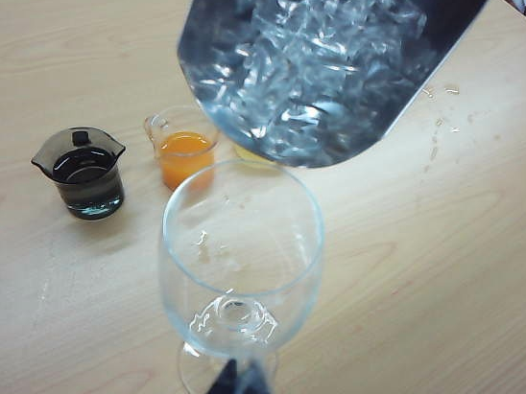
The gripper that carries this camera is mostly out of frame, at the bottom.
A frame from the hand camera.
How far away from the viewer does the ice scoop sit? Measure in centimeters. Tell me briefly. Approximately 17.5 centimetres.
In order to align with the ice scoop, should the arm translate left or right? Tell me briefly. Hmm, right.
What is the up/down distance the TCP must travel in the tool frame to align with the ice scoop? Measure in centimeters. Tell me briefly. Go 4.3 centimetres up.
